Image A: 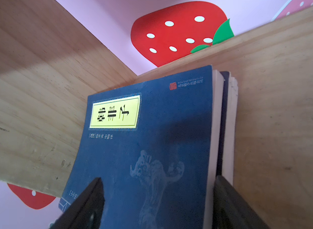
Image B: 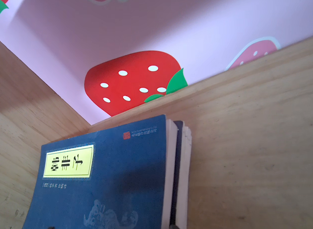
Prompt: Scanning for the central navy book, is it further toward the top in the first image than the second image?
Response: Yes

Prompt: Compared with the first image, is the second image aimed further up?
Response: Yes

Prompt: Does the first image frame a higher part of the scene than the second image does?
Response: No

